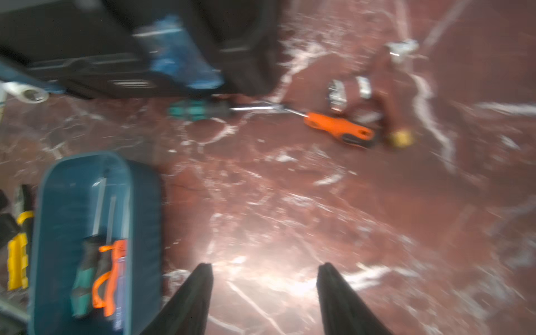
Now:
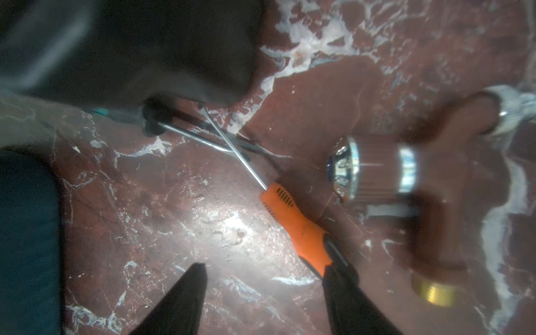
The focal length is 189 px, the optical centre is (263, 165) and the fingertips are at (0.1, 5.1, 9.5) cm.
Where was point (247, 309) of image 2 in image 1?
[305, 213]
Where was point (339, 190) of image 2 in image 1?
[337, 108]
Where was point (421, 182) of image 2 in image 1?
[373, 90]
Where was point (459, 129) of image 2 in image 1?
[380, 64]
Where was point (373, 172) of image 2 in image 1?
[350, 88]
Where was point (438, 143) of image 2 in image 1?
[374, 73]
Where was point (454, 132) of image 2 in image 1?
[378, 66]
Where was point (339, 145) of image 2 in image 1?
[331, 86]
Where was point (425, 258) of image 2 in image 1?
[389, 126]
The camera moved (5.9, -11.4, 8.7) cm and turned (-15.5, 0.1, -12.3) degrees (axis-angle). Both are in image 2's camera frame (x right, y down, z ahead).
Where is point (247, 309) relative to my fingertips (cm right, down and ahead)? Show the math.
In image 1: (305, 213)
Lens distortion: small
Corrected for the turn = (305, 213) rotated by (15.5, -0.1, 12.3) degrees = (298, 169)
Disparity in y = 169 - 309 = -140 px
Pixels from centre = 169 - 165 = 4 px
Depth = (focal length * move down - pixels from centre * move ahead) / disparity = (189 * (-11.4) - 4 * 8.7) / (-140) = (-2154.6 - 34.8) / (-140) = -2189.4 / (-140) = 15.6 cm
Right of the camera ≈ -1.3 cm
Down from the camera ≈ 11.2 cm
Offset = (right, down, depth) - fingertips = (-1.3, 11.2, 15.6) - (0.1, 5.1, 9.5) = (-1.4, 6.1, 6.1) cm
Between the fingers? no
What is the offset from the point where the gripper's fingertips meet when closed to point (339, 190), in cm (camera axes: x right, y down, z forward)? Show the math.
In image 1: (337, 108)
Lens distortion: small
Corrected for the turn = (337, 108) rotated by (15.5, -0.1, 12.3) degrees = (363, 67)
Disparity in y = 67 - 190 = -123 px
Pixels from centre = 67 - 165 = -98 px
Depth = (focal length * move down - pixels from centre * move ahead) / disparity = (189 * (-11.4) - (-98) * 8.7) / (-123) = (-2154.6 - (-852.6)) / (-123) = -1302 / (-123) = 10.6 cm
Right of the camera = (x - centre x) * depth / focal length = (339 - 263) * 10.6 / 189 = 4.3 cm
Down from the camera = (y - centre y) * depth / focal length = (190 - 165) * 10.6 / 189 = 1.4 cm
Offset = (right, down, depth) - fingertips = (4.3, 1.4, 10.6) - (0.1, 5.1, 9.5) = (4.2, -3.7, 1.1) cm
Between the fingers? no
